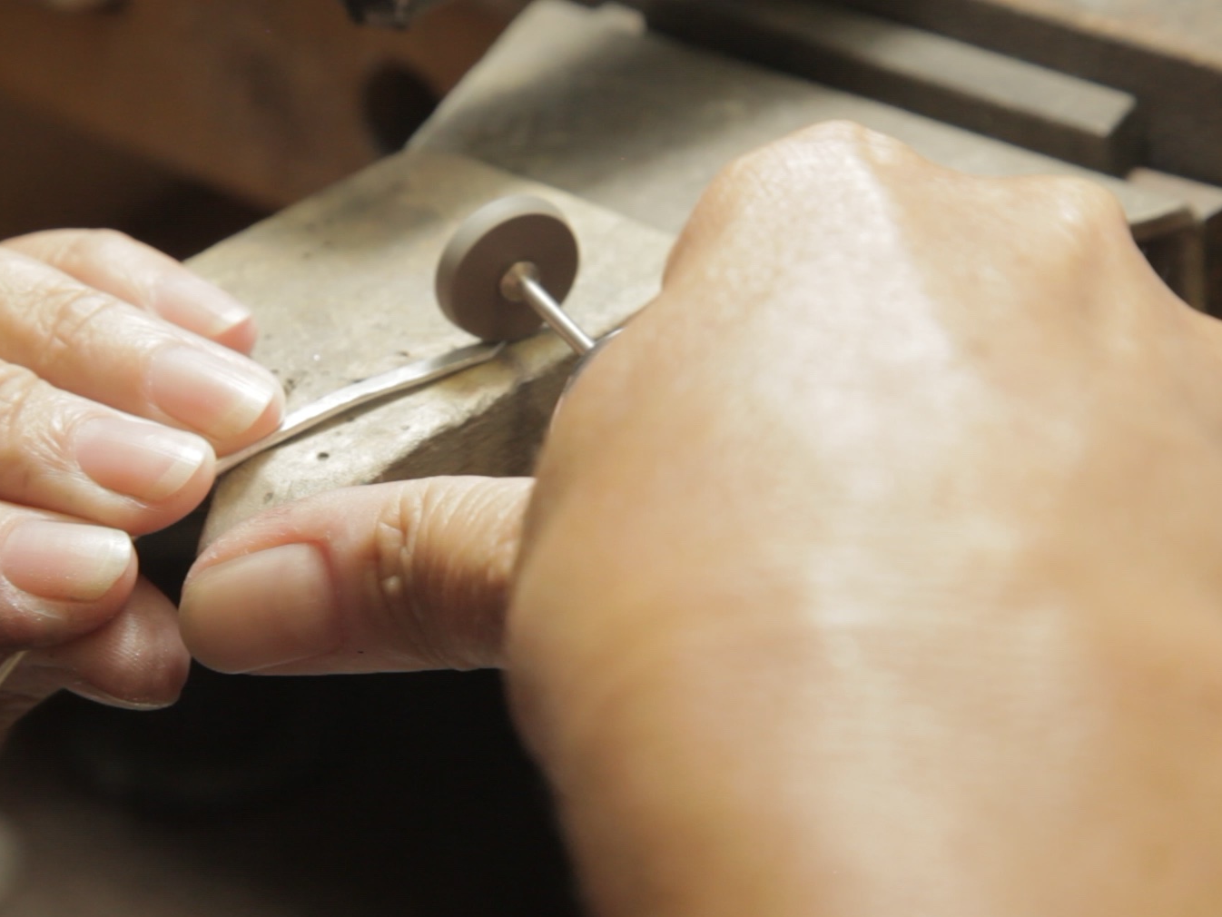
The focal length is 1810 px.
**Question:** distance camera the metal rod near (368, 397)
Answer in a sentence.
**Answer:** The camera is 9 inches from the metal rod near (368, 397).

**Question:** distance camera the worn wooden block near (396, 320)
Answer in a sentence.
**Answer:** The camera is 10 inches from the worn wooden block near (396, 320).

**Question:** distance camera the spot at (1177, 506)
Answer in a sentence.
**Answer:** The camera is 6 inches from the spot at (1177, 506).

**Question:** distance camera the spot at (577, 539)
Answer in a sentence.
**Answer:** The camera is 6 inches from the spot at (577, 539).

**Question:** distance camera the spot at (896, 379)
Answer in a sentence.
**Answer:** The camera is 6 inches from the spot at (896, 379).

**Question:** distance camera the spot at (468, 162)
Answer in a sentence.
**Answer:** The camera is 11 inches from the spot at (468, 162).

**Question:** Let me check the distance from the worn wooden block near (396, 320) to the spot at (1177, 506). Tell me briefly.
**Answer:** About 4 inches apart.

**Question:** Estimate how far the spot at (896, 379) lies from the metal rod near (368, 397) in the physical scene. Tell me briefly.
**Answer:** Close to 3 inches.

